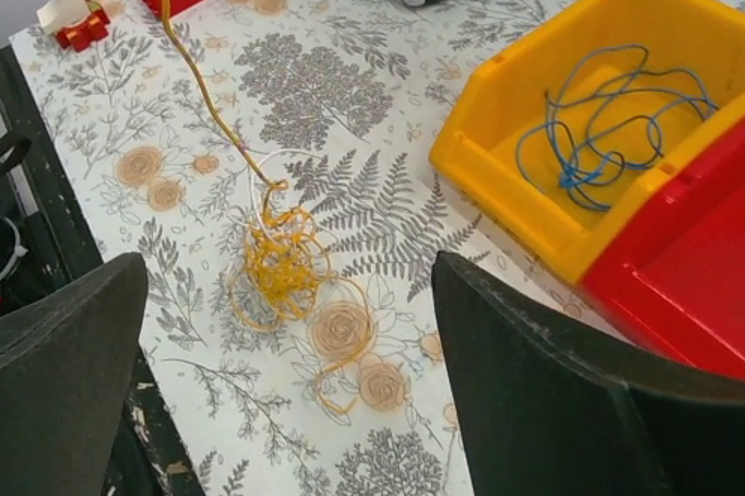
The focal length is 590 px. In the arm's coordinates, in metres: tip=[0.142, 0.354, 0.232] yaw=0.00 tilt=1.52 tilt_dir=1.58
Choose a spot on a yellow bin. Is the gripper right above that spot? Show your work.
Yellow bin: pixel (694, 33)
Spot straight below the gripper: (371, 462)
Gap right in the picture ≈ 0.225 m
Gap up in the picture ≈ 0.224 m
Picture right, in the arm's axes = (cos(yaw), sin(yaw)) = (cos(0.00), sin(0.00)) = (1.000, 0.000)
Picture up, in the arm's axes = (-sin(yaw), cos(yaw)) = (0.000, 1.000)
Move = gap right × picture right + gap up × picture up = 0.225 × (1.000, 0.000) + 0.224 × (0.000, 1.000) = (0.225, 0.224) m
New position = tip + move = (0.142, 0.354) + (0.225, 0.224) = (0.367, 0.578) m
Length of the move = √(0.225² + 0.224²) = 0.317 m
Lined up (within 0.02 m)? 0.317 ≥ 0.02, so no
